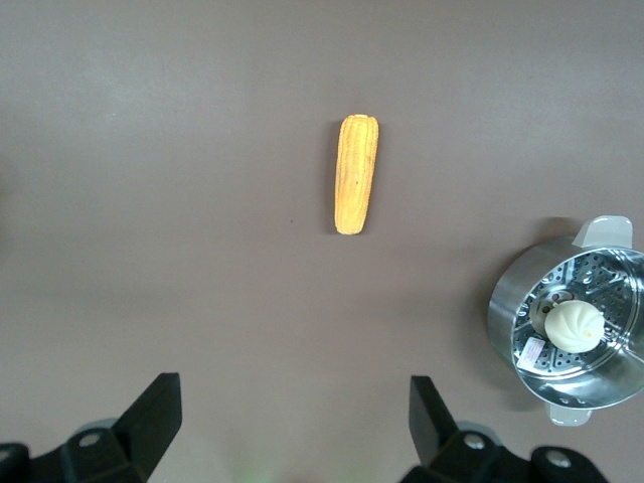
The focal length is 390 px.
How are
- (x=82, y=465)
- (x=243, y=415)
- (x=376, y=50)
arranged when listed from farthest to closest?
(x=243, y=415)
(x=376, y=50)
(x=82, y=465)

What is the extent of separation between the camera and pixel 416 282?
58.7 cm

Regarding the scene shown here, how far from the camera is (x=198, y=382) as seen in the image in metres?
0.615

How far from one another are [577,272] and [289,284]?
43.3 centimetres

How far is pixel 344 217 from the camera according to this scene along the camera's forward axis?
521 millimetres

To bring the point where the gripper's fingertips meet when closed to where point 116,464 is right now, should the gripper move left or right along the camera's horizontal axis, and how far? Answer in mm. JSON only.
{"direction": "left", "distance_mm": 41}

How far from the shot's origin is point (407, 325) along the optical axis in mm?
603

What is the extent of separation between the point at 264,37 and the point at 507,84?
1.087ft

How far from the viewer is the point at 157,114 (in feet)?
1.703

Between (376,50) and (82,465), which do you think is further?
(376,50)

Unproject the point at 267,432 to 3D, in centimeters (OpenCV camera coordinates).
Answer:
(-9.5, 31.2, 64.0)

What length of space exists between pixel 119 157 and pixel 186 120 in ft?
0.354

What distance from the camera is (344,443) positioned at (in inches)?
25.57

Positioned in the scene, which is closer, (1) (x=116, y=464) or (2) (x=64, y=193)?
(1) (x=116, y=464)

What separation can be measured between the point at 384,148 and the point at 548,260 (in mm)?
268

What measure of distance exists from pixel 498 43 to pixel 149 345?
661mm

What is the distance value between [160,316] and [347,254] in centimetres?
29.8

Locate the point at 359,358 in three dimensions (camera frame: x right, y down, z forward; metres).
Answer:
(0.055, 0.182, 0.614)

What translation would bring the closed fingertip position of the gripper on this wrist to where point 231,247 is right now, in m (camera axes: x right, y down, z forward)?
(-0.124, -0.054, 0.402)

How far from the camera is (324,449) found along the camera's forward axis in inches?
25.63

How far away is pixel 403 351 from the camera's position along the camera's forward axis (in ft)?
2.012

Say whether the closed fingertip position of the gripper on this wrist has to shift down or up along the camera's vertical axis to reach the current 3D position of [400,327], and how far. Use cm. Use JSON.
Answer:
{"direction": "down", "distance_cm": 7.1}

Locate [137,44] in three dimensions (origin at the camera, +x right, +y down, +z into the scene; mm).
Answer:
(-242, -257, 499)

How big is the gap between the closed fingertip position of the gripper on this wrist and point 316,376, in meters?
0.480

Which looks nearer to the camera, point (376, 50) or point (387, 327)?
point (376, 50)

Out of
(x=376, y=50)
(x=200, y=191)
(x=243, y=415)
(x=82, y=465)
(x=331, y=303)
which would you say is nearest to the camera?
(x=82, y=465)

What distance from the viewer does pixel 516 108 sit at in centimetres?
53.2
